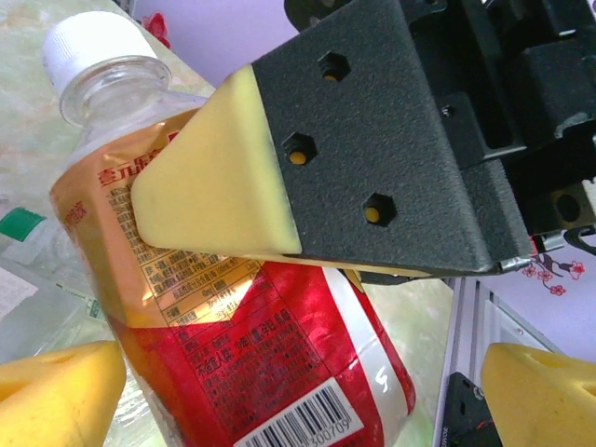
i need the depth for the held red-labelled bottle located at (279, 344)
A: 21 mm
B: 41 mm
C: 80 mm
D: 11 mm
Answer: C
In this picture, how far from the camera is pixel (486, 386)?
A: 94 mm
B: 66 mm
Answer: A
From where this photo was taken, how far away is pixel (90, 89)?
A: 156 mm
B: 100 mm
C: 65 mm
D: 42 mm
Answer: B
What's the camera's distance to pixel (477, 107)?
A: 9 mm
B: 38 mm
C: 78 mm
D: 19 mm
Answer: C
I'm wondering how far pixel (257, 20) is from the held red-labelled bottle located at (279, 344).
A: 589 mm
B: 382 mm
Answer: A
